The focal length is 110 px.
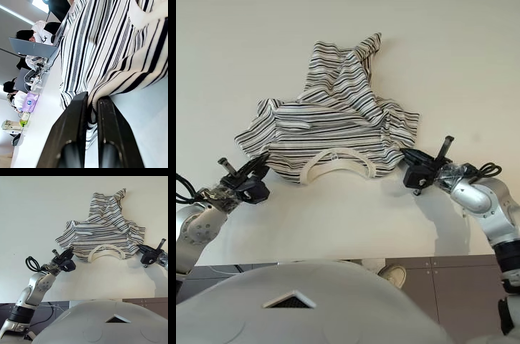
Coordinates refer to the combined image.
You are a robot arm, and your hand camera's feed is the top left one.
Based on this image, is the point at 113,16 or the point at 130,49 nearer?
the point at 130,49

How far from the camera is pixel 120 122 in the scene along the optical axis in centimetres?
5.7

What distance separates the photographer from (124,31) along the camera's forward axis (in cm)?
14.2

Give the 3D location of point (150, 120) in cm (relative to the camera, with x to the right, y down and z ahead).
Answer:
(5.7, 3.2, 8.5)

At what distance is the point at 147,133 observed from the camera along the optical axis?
0.084 meters

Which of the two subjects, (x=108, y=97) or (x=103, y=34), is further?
(x=103, y=34)

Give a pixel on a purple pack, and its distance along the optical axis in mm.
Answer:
[31, 102], 797 mm

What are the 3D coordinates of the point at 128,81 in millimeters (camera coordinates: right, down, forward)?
(34, -2, 78)

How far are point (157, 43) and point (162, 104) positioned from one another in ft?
0.163

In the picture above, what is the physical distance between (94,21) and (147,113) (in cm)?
18.3

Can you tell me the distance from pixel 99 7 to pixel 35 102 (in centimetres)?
74.3

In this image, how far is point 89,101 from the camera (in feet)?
0.251

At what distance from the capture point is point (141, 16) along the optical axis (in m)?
0.122

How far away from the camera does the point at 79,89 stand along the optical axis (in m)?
0.198

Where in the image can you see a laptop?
(31, 47)

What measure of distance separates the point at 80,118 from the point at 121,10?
18.0 centimetres

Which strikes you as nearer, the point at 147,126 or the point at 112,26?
the point at 147,126

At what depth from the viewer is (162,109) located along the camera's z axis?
8.0 centimetres

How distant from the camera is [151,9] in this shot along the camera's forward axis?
0.393 feet
